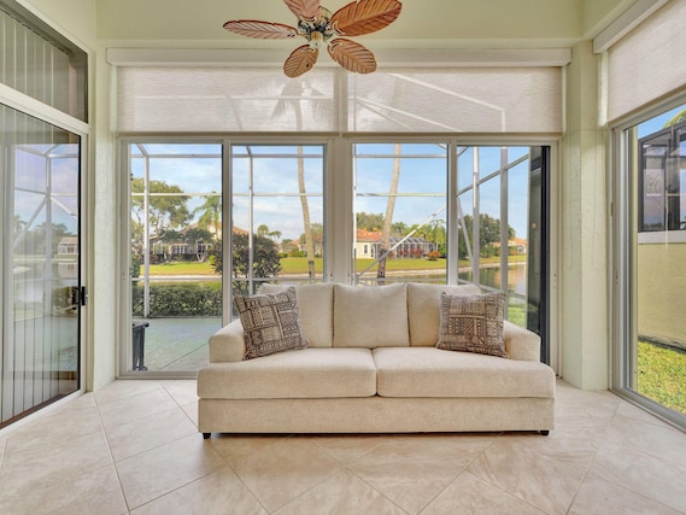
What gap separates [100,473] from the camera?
1.90 metres

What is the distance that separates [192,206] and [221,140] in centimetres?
67

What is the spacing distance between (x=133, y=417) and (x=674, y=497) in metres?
3.12

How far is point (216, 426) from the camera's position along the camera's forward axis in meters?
2.18

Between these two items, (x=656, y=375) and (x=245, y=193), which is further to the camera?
(x=245, y=193)

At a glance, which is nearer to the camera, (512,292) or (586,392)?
(586,392)

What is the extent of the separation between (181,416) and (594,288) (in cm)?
337

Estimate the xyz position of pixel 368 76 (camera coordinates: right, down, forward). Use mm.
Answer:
(229, -1605, 3183)

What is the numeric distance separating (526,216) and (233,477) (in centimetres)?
319

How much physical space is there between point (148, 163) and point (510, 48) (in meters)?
3.43

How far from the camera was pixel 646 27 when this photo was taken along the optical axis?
2.48m

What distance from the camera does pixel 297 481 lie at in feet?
5.82

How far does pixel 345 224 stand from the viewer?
328 centimetres

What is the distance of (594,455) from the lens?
1.95 metres

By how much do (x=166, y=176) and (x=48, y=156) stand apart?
2.91 ft

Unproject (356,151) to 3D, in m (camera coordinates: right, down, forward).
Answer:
(0.13, -0.98, 3.33)

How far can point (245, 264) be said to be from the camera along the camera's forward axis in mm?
3418

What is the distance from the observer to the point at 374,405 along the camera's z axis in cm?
218

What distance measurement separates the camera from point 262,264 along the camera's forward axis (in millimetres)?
3455

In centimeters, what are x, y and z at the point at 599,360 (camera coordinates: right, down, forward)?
(216, 86, 293)
